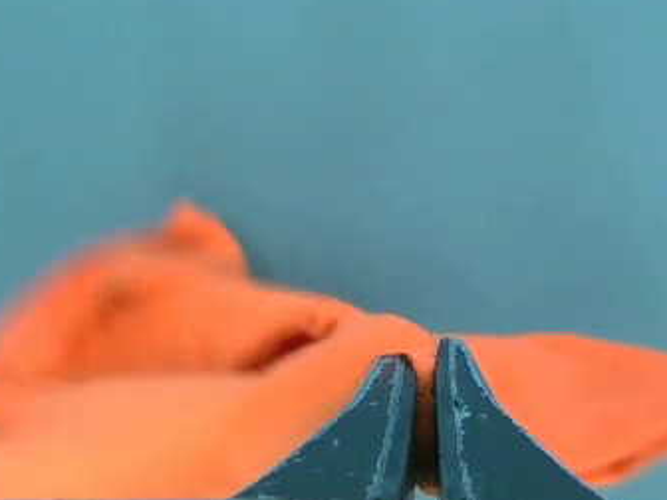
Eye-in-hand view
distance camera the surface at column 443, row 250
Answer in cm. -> 46.2
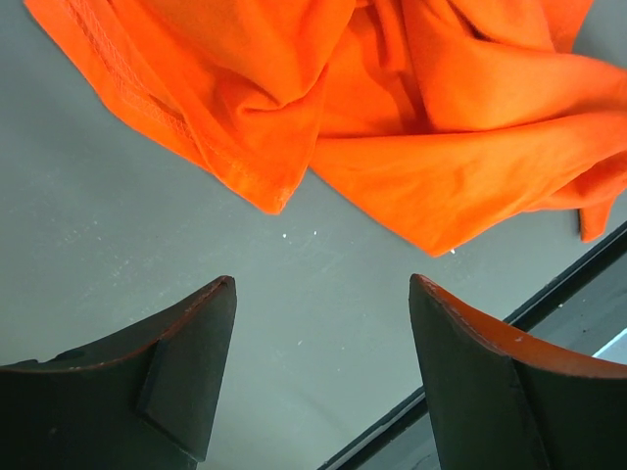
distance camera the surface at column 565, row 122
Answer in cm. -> 22.9
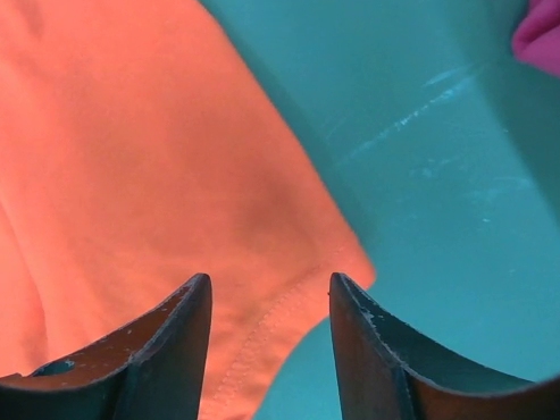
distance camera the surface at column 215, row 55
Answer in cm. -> 17.3
